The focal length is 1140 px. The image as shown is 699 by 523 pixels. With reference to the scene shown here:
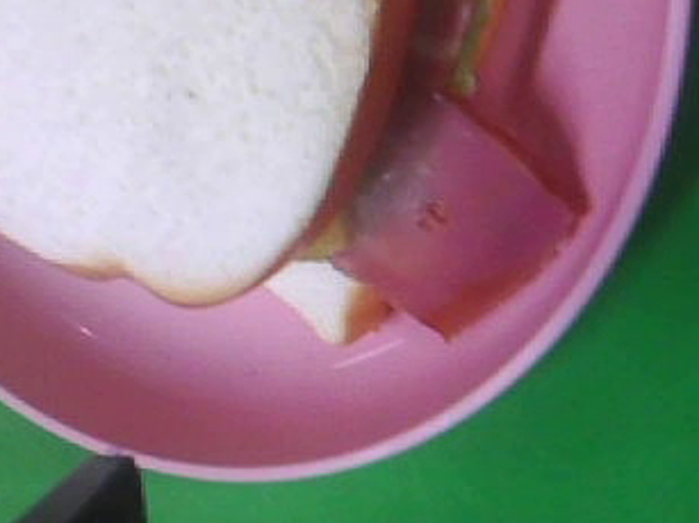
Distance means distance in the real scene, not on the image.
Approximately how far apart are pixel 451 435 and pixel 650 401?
4.6 centimetres

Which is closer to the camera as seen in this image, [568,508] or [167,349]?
[568,508]

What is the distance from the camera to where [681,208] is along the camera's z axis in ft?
0.714

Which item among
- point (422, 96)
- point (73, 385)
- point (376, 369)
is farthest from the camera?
point (73, 385)

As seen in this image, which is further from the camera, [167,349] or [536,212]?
[167,349]

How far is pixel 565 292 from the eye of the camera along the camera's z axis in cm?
20.3

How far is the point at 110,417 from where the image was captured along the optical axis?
26.1 centimetres

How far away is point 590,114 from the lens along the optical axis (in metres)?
0.209

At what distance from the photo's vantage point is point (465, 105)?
207 mm

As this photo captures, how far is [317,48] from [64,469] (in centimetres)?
16.6

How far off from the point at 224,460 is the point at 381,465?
1.48 inches

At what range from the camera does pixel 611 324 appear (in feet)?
0.753

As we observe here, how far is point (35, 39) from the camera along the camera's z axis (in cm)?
20.7

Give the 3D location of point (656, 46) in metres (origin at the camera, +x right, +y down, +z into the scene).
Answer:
(0.051, -0.036, 0.184)

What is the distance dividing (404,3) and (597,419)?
0.099 m

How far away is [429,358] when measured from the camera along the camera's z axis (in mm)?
234

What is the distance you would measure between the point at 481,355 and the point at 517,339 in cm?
1.2

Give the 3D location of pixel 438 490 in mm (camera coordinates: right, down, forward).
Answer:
(20, 51, 257)

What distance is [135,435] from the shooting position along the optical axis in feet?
0.844

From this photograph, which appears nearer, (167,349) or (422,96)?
(422,96)

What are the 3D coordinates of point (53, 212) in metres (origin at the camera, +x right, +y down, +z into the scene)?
(-0.054, -0.009, 0.214)

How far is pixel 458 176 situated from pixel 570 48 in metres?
0.033

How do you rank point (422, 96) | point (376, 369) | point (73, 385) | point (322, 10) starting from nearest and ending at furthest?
1. point (322, 10)
2. point (422, 96)
3. point (376, 369)
4. point (73, 385)
